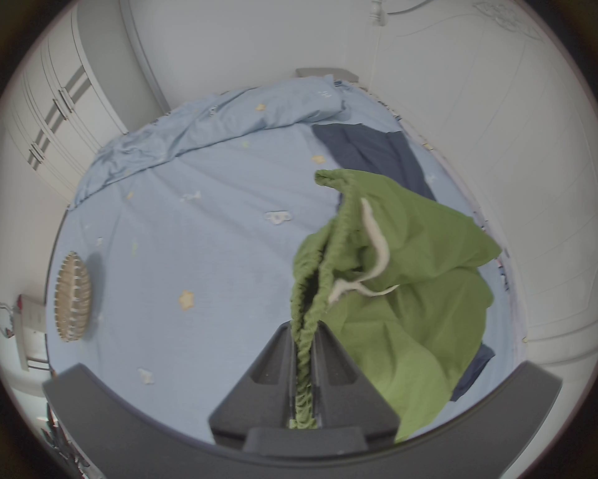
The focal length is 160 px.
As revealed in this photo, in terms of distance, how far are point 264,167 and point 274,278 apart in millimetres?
264

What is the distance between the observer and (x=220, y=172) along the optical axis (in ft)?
1.211

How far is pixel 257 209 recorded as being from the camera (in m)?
0.316

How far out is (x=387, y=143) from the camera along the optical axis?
389 mm

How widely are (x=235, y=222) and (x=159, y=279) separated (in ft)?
0.653

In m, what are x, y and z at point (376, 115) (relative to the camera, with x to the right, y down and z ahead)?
(0.292, -0.466, 0.472)

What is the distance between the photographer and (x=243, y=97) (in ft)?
1.469

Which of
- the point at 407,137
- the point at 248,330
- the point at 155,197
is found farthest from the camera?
the point at 407,137

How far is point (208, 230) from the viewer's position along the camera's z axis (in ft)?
0.986

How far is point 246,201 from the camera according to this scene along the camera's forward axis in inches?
12.80

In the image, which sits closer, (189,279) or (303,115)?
(189,279)

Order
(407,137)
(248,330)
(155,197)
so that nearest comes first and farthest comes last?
(248,330) < (155,197) < (407,137)

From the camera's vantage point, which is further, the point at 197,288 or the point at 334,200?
the point at 334,200

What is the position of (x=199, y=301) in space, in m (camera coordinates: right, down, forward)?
(-0.172, 0.107, 0.244)

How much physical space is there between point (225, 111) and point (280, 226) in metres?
0.477

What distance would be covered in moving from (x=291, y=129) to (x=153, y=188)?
1.505 ft

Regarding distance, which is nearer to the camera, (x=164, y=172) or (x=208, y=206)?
(x=208, y=206)

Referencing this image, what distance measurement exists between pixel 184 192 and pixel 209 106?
1.229 feet

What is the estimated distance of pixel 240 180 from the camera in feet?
1.154

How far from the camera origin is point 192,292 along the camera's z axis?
0.251 meters

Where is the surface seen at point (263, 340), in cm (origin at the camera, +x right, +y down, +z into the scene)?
(-5.3, 15.3, 21.9)

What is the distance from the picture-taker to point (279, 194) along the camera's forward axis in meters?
0.329

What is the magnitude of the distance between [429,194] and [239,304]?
0.461m
